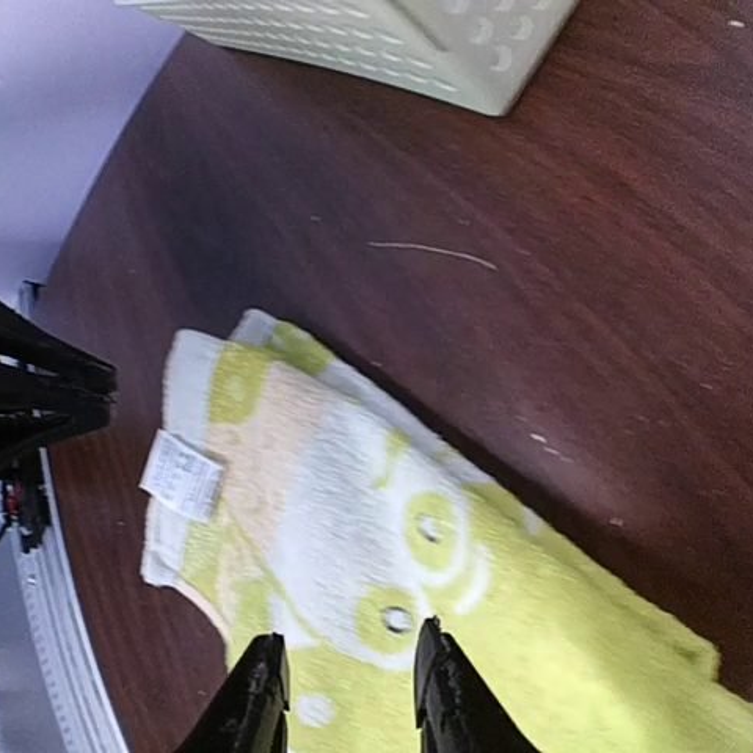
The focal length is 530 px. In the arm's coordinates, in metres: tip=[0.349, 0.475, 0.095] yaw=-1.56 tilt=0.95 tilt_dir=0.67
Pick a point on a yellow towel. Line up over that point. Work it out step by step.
Yellow towel: pixel (355, 529)
Where the gripper would land: (480, 616)
Offset right in the picture ~ -0.048 m
Offset up in the picture ~ 0.026 m
Picture right, in the arm's axes = (cos(yaw), sin(yaw)) = (cos(-1.56), sin(-1.56)) = (0.011, -1.000)
Picture up, in the arm's axes = (-sin(yaw), cos(yaw)) = (1.000, 0.011)
Move = offset right * picture right + offset up * picture up = -0.048 * (0.011, -1.000) + 0.026 * (1.000, 0.011) = (0.025, 0.048) m
New position = tip + move = (0.349, 0.475) + (0.025, 0.048) = (0.374, 0.523) m
Length of the move = sqrt(0.025**2 + 0.048**2) = 0.054 m
Lined up to begin with (within 0.02 m)? 0.054 >= 0.02, so no
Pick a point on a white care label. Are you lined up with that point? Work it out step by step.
White care label: pixel (181, 479)
Where the gripper would land: (480, 616)
Offset right in the picture ~ -0.132 m
Offset up in the picture ~ 0.045 m
Picture right, in the arm's axes = (cos(yaw), sin(yaw)) = (cos(-1.56), sin(-1.56)) = (0.011, -1.000)
Picture up, in the arm's axes = (-sin(yaw), cos(yaw)) = (1.000, 0.011)
Move = offset right * picture right + offset up * picture up = -0.132 * (0.011, -1.000) + 0.045 * (1.000, 0.011) = (0.044, 0.132) m
New position = tip + move = (0.349, 0.475) + (0.044, 0.132) = (0.393, 0.607) m
Length of the move = sqrt(0.044**2 + 0.132**2) = 0.139 m
Lined up (within 0.02 m)? 0.139 >= 0.02, so no
